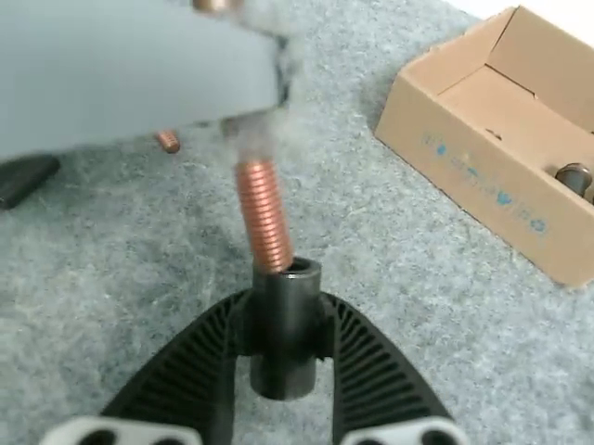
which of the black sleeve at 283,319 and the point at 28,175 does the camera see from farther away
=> The point at 28,175 is further away.
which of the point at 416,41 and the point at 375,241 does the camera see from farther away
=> The point at 416,41 is further away.
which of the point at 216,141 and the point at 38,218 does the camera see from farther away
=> The point at 216,141 is further away.
